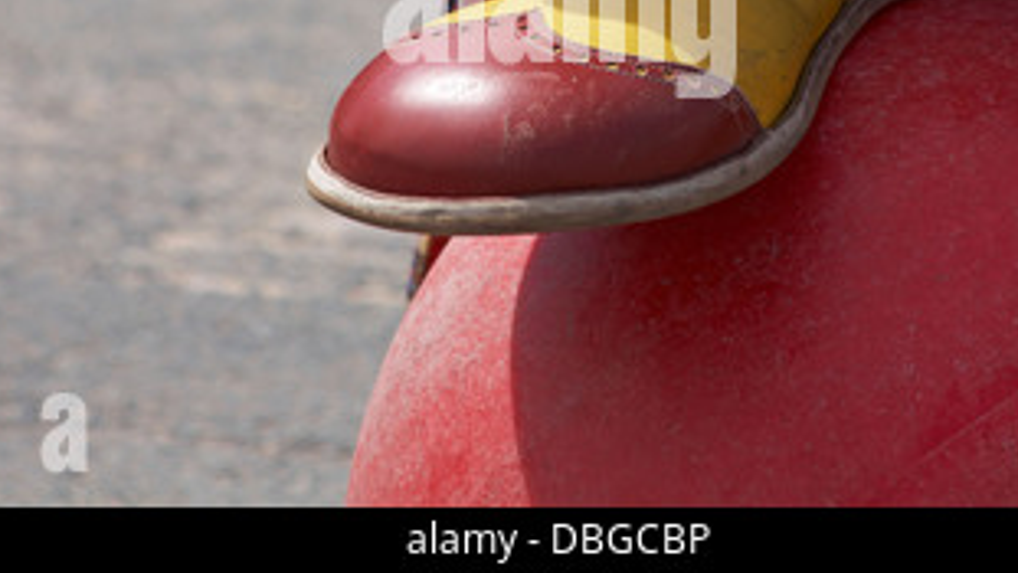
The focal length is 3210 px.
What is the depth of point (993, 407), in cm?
131.9
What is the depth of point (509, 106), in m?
1.302
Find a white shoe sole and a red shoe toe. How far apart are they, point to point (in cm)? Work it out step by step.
White shoe sole: at (659, 191), depth ≈ 129.0 cm
Red shoe toe: at (522, 119), depth ≈ 129.6 cm
Difference in the image plane ≈ 6.2 cm
Depth difference = 129.6 - 129.0 = 0.6 cm
Distance = sqrt(difference in the image plane^2 + depth difference^2) = sqrt(6.2^2 + 0.6^2) = 6.2 cm
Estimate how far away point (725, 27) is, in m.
1.350
